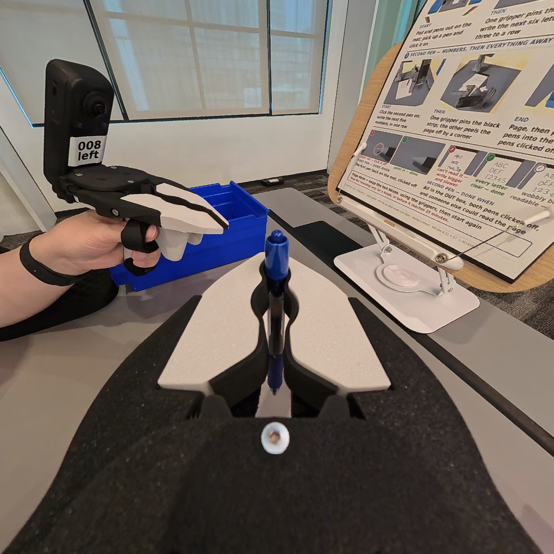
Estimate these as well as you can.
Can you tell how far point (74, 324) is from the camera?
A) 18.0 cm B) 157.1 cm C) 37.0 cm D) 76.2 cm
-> C
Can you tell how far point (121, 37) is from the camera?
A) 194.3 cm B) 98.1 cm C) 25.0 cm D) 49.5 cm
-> A
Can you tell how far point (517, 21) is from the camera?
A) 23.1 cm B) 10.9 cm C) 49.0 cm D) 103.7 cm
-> A
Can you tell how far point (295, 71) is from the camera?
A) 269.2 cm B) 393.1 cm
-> A
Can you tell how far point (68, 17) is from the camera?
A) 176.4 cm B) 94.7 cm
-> A
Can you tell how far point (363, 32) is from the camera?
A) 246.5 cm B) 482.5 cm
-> A
